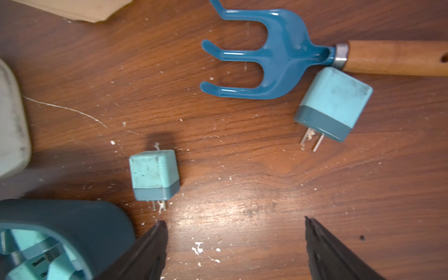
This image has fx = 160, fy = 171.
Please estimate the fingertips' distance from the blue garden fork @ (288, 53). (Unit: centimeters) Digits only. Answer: 14.0
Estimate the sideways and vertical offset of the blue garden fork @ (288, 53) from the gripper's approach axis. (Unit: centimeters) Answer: right 4.8, up 9.1
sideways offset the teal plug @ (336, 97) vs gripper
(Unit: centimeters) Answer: right 8.0
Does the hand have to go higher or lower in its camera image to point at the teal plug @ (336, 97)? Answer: up
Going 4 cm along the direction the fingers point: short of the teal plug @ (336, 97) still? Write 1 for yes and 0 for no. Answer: 1
